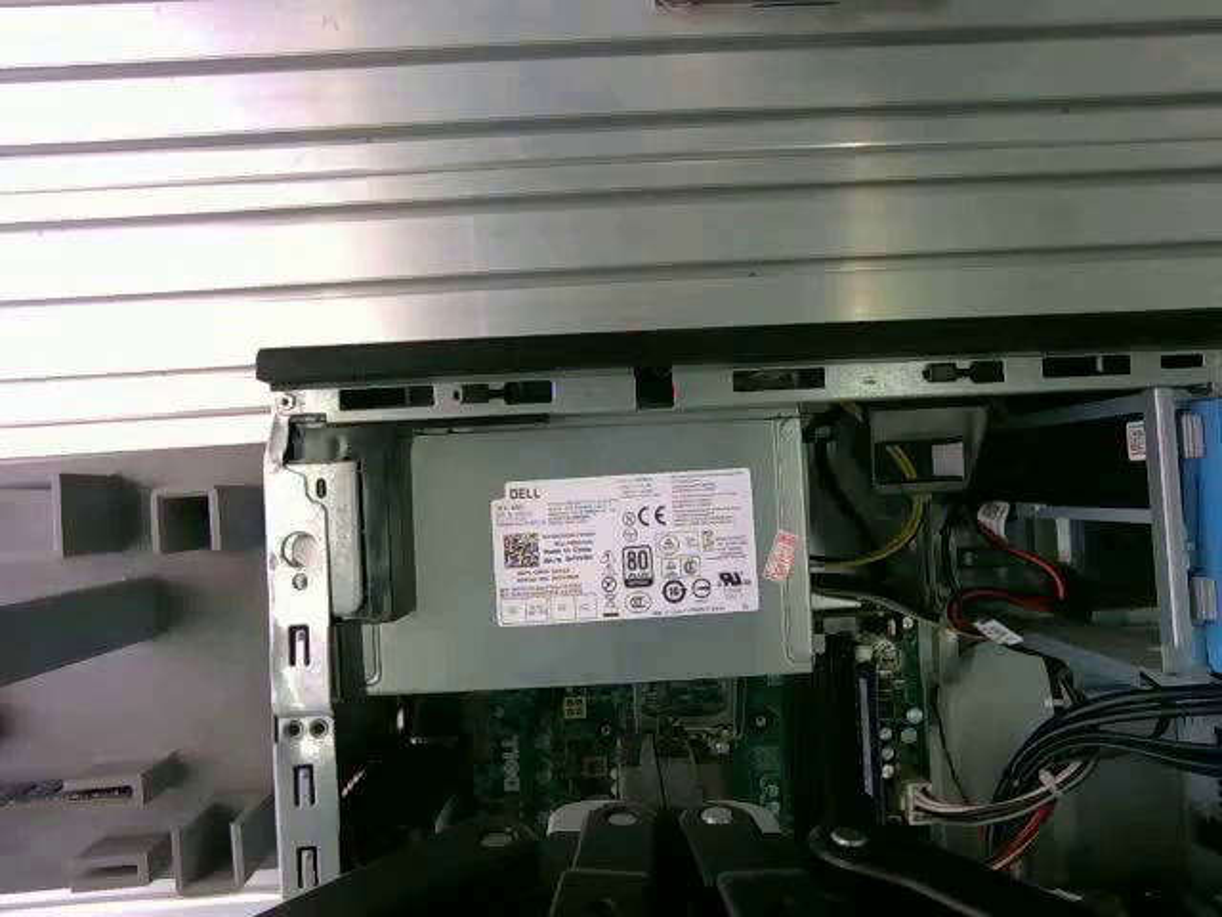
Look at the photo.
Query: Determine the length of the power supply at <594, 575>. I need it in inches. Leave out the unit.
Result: 4.6
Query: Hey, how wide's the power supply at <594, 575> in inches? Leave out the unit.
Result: 3.0
